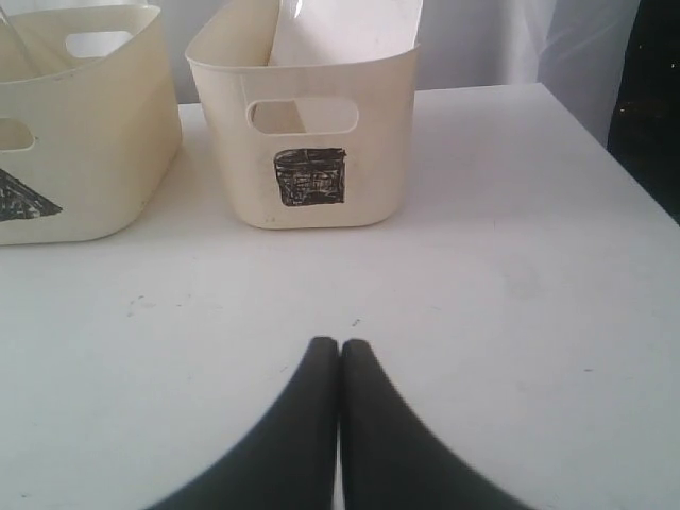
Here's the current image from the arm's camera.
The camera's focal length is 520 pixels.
Need depth of point (590, 340) from the camera. (in centimetres)
=> 32.9 cm.
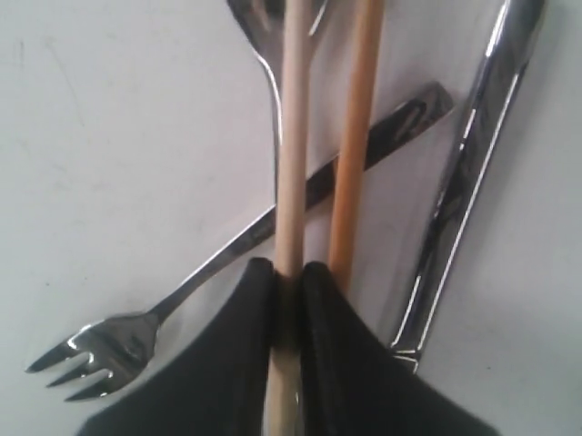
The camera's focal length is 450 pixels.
Need depth of point (534, 196) from the camera. (in centimetres)
=> 13.6 cm.
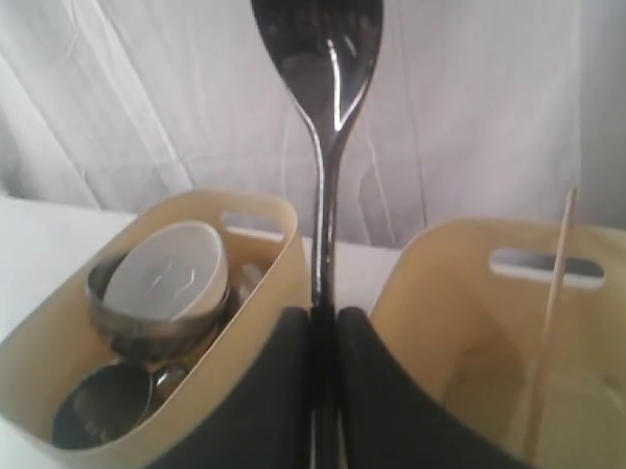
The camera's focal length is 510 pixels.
Need depth of point (13, 408) from the camera. (in centimetres)
=> 37.7 cm.
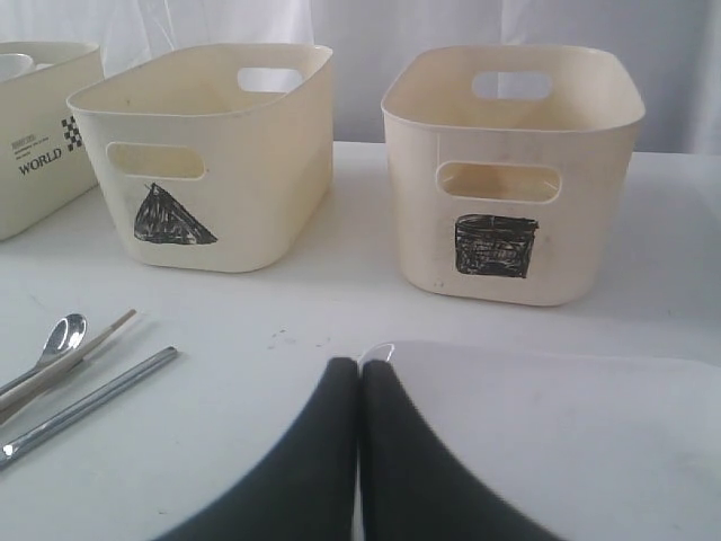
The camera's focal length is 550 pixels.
Need depth of point (637, 286) from the camera. (in centimetres)
=> 45.0 cm.
